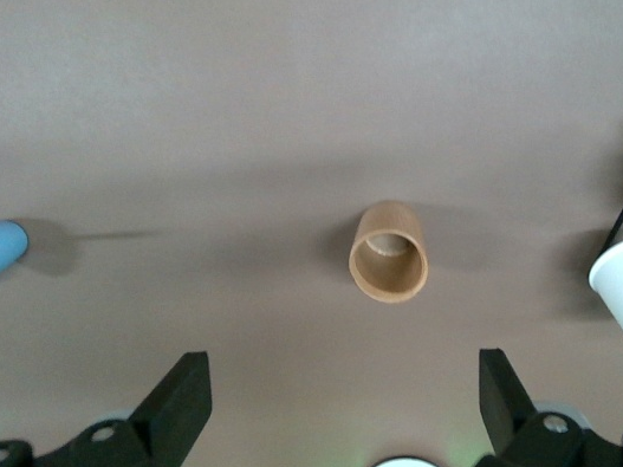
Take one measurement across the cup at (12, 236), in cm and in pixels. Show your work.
Physical size: about 5.6 cm
Opposite edges: (12, 221), (12, 264)
Apparent size = 264 - 221 = 43 px
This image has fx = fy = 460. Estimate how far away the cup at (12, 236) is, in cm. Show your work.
Distance from the camera = focal length * physical size / apparent size = 460 * 5.6 / 43 = 59.9 cm
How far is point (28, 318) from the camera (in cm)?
64.5
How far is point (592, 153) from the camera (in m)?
0.562
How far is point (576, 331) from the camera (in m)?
0.617
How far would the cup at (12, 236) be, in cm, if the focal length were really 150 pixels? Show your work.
Distance from the camera = focal length * physical size / apparent size = 150 * 5.6 / 43 = 19.5 cm
